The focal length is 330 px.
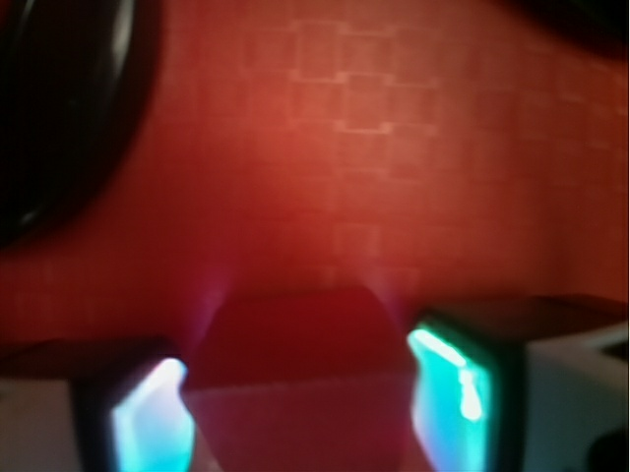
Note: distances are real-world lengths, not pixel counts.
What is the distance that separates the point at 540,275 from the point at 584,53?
46 mm

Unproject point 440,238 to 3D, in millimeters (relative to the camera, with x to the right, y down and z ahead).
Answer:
(27, 0, 62)

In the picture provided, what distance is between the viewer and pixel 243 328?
0.168 feet

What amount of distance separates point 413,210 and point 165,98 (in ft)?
0.162

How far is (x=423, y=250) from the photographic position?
2.46 inches

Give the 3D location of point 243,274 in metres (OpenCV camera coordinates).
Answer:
(-0.011, 0.007, 0.062)

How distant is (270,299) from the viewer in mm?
63

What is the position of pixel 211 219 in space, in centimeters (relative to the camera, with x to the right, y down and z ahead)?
(-1.6, -0.4, 6.0)

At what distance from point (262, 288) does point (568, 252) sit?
0.208 feet

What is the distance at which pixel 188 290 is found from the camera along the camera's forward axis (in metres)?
0.062

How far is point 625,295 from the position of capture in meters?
0.065

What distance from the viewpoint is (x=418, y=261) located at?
0.063 metres

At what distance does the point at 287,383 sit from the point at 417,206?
4.1 centimetres

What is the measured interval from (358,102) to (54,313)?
7.2cm

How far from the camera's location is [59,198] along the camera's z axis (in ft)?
0.178

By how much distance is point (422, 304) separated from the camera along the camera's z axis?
0.064 metres

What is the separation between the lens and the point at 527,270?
0.064 metres

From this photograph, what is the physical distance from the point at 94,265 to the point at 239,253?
0.093 feet
